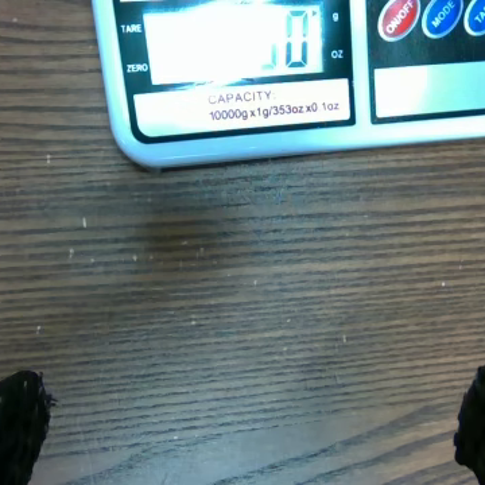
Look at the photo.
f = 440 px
### With 20 cm more along my pointing direction, would I still be short of the scale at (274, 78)?
no

### Are the gripper and the scale aligned to within 3 cm?
no

